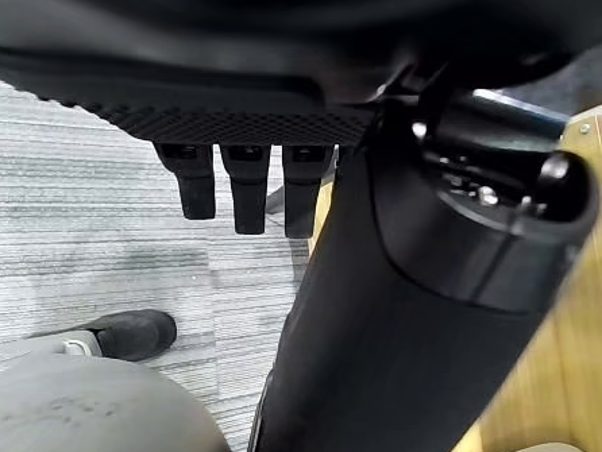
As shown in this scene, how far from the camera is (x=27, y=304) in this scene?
507 millimetres

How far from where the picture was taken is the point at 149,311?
0.549 m

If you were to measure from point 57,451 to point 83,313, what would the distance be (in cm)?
49.0

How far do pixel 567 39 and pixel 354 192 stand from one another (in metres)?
0.030

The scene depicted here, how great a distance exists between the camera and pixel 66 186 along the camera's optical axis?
0.526m

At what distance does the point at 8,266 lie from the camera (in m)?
0.502

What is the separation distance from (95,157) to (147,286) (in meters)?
0.187

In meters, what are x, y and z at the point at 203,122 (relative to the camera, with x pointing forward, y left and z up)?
(0.081, 0.020, 0.021)

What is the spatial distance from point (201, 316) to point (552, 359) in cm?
43.6

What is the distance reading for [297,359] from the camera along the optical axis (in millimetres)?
64

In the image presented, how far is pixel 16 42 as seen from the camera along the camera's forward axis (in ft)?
0.153

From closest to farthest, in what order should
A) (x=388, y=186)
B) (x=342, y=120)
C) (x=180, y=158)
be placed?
1. (x=388, y=186)
2. (x=342, y=120)
3. (x=180, y=158)

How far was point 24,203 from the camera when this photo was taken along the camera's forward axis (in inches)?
20.06

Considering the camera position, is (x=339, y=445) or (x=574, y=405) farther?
(x=574, y=405)

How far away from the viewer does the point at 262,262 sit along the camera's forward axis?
61.5 centimetres

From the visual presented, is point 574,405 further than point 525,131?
Yes

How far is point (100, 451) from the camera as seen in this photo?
0.095 m

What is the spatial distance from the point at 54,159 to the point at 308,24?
0.579 m

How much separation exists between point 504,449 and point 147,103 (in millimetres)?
497

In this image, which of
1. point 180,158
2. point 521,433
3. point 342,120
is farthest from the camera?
point 521,433

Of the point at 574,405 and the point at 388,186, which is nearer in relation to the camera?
the point at 388,186

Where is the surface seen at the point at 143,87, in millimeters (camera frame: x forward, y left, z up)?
(54, 21, 19)

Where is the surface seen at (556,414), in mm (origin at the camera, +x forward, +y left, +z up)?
(469, -282, -208)
